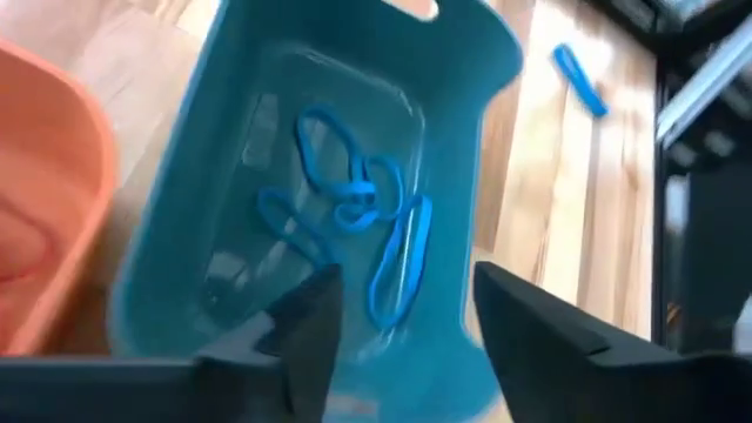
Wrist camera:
[request] If this image were projected onto a see-through screen, is the orange basket located at <55, 133> on the left or right for viewers on the projector's side?
[reply] left
[request] Is the orange basket located at <55, 133> farther from the left or right edge of the photo?
[reply] right
